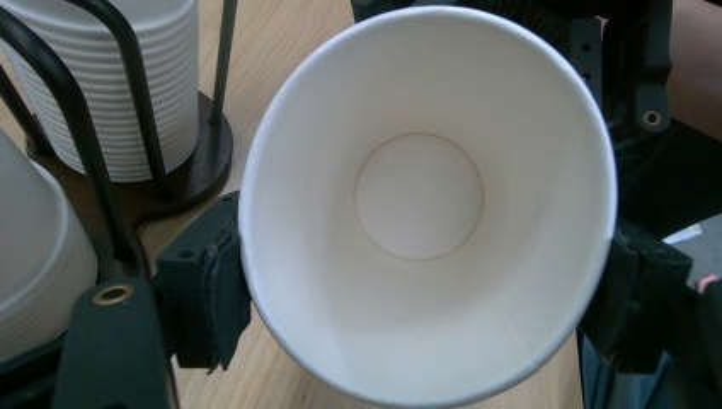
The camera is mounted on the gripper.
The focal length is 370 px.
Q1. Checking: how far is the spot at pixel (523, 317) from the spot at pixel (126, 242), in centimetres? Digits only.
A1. 17.4

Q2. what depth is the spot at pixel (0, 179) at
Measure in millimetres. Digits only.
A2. 106

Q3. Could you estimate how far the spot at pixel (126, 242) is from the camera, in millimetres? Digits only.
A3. 174

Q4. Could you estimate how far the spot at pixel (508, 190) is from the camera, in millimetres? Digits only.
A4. 100

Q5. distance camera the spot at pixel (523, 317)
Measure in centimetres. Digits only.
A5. 8.0

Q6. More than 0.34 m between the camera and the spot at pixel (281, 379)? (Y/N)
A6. N

